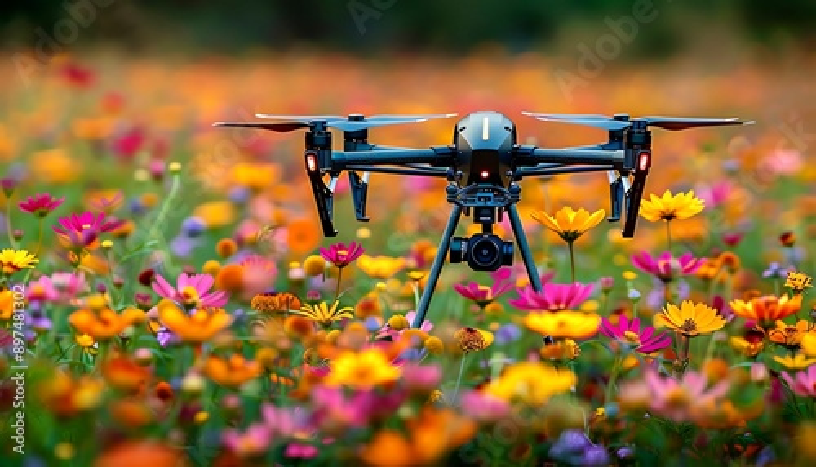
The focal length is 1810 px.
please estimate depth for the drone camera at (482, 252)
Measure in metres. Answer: 2.106 m
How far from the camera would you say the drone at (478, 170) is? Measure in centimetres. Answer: 209.6 cm
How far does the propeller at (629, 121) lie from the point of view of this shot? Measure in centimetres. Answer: 214.4 cm
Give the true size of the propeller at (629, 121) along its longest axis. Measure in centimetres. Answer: 27.1 cm
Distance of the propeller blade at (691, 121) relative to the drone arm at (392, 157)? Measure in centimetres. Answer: 35.5 cm
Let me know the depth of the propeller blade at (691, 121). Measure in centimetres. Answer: 213.4 cm
